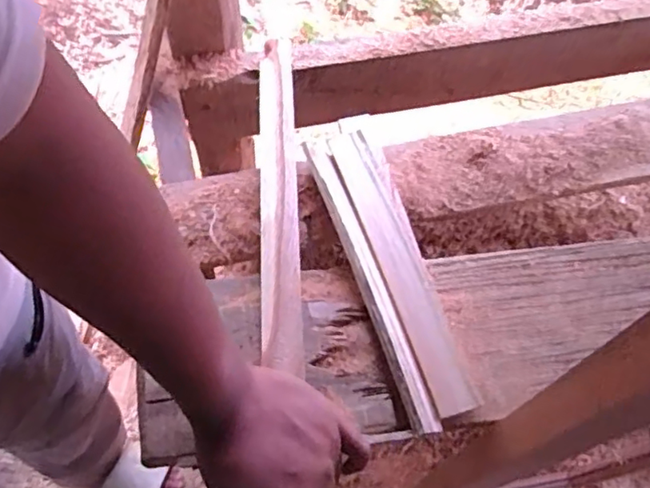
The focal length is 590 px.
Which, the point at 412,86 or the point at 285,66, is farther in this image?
the point at 412,86

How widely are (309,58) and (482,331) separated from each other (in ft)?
1.223

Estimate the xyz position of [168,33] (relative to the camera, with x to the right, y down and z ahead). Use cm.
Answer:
(-18.1, -24.3, 67.6)

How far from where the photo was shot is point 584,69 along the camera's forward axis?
0.828 metres

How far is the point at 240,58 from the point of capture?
2.264 feet

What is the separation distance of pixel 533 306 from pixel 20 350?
0.476 m

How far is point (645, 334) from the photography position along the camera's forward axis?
0.291 m

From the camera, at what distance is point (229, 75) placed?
69.1 cm

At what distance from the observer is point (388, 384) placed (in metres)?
0.492

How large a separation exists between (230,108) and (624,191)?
667 millimetres

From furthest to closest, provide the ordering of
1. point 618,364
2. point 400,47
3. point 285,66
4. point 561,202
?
point 561,202 → point 400,47 → point 285,66 → point 618,364

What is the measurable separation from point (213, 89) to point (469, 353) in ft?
1.376

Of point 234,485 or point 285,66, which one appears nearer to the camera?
point 234,485

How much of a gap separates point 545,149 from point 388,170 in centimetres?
16.9

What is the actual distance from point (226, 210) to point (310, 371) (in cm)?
18.7

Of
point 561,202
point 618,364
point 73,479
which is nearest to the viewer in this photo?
point 618,364

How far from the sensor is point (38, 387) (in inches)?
22.72

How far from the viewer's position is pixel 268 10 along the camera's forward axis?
90.90 inches

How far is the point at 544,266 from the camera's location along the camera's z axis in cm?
57.6

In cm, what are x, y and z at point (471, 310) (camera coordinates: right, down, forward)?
(13.5, 6.1, 55.0)

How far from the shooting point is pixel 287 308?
1.670 ft

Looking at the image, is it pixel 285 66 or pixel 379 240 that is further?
pixel 285 66

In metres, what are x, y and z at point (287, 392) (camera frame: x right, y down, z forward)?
(-0.029, 0.113, 0.451)
